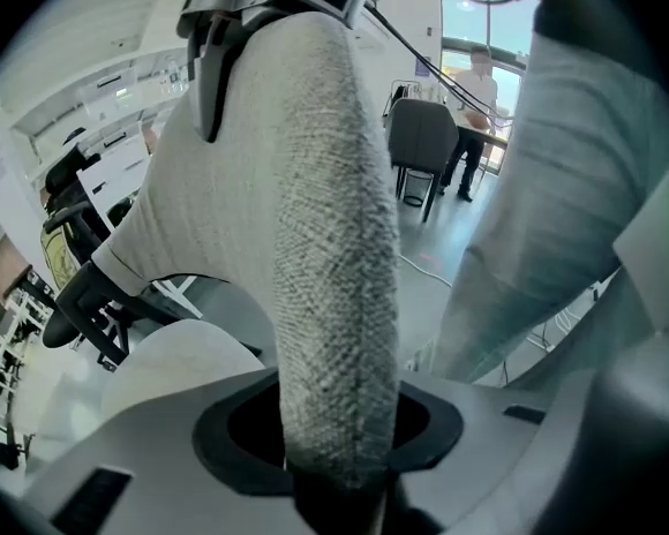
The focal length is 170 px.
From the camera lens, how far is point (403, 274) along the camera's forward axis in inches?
36.99

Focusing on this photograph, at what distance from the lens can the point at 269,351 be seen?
639mm

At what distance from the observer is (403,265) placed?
3.240ft

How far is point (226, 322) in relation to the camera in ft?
2.360

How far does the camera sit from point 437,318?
29.79 inches

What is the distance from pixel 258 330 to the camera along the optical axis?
702 millimetres

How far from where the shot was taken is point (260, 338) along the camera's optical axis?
674 mm

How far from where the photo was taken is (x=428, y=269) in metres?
0.957

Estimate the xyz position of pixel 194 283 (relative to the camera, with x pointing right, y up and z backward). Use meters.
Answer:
(-0.865, -0.086, -0.881)
